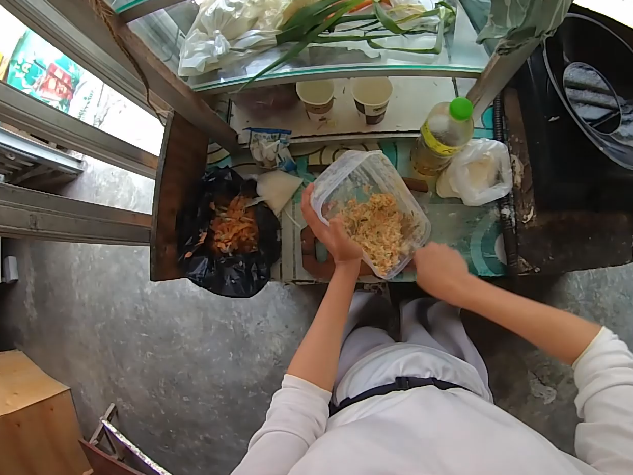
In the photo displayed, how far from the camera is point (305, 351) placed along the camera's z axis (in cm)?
41.3

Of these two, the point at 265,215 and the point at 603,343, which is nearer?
the point at 603,343

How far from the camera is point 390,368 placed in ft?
1.315

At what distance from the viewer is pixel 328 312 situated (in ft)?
1.435

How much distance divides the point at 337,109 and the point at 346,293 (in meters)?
0.372

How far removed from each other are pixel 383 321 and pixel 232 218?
86.2cm

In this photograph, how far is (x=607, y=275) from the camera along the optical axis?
51.26 inches

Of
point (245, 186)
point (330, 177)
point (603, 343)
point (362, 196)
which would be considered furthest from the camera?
point (245, 186)

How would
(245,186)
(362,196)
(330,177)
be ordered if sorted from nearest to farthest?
(330,177) < (362,196) < (245,186)

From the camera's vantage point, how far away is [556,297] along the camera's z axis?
4.350 feet

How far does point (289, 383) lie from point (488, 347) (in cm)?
151.6

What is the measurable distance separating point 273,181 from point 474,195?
14.90 inches

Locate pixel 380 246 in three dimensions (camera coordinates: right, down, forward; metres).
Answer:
(0.109, 0.016, 0.527)

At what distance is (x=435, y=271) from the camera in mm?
395

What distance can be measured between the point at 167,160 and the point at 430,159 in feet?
1.655

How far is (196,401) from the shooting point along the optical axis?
158.5cm

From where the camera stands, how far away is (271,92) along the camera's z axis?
0.528m

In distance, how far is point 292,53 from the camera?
397 mm

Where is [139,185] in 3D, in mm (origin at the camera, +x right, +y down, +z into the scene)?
(-1079, -288, 1652)

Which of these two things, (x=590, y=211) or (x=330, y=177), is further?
(x=590, y=211)

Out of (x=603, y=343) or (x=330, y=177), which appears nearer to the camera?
(x=603, y=343)

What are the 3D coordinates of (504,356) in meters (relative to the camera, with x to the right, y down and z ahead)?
(1.000, 0.685, 1.407)

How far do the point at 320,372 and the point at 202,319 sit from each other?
1.326 metres
